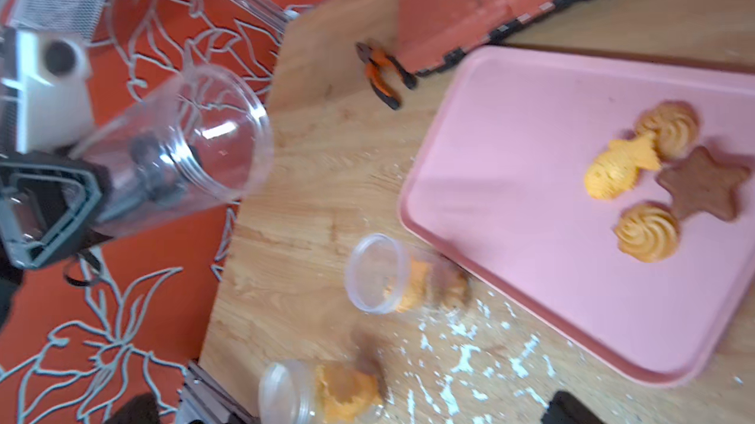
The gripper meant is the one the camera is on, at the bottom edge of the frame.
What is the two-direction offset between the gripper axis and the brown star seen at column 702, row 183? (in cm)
24.4 cm right / 3.4 cm down
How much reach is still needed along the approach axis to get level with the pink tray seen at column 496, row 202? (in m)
0.298 m
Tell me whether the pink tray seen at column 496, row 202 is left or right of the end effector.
Right
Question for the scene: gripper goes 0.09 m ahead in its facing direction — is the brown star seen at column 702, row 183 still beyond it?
Yes
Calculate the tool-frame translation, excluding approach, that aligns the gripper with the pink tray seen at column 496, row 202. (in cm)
14.5 cm right / 10.7 cm down
